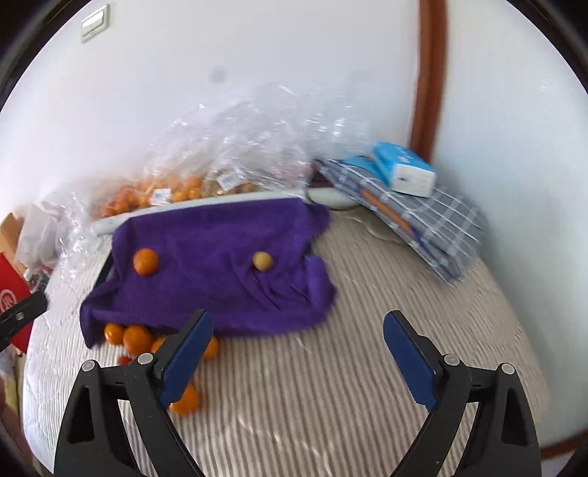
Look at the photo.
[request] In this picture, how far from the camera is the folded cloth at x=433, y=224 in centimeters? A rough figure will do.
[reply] 30 centimeters
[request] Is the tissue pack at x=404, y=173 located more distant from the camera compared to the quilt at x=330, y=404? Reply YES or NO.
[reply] YES
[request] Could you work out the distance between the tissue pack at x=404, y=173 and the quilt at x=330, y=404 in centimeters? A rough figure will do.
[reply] 37 centimeters
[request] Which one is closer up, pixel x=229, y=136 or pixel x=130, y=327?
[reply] Pixel x=130, y=327
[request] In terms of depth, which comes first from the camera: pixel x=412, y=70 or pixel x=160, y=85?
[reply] Pixel x=160, y=85
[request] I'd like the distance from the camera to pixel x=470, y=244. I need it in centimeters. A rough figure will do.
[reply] 30 centimeters
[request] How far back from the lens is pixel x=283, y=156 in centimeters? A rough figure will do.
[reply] 38 centimeters
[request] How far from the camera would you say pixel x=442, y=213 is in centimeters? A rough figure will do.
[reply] 36 centimeters
